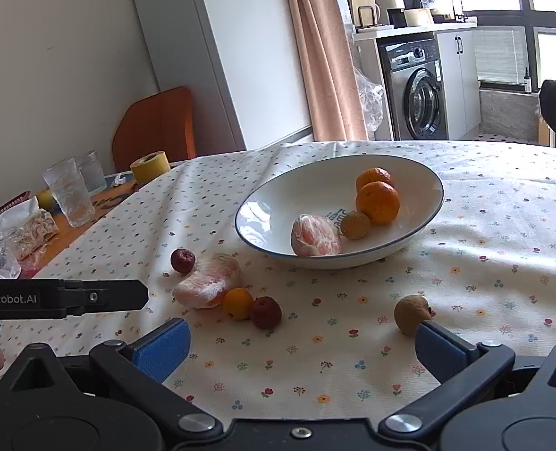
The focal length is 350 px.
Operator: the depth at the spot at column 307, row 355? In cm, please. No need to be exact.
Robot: 23 centimetres.
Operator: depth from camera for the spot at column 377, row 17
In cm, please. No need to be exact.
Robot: 161 centimetres.
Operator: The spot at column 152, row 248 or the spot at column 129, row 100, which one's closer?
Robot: The spot at column 152, row 248.
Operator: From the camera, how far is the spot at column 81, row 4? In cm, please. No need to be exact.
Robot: 112 centimetres.
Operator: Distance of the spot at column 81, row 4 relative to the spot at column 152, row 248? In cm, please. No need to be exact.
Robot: 139 centimetres.
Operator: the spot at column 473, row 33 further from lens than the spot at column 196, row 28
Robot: Yes.
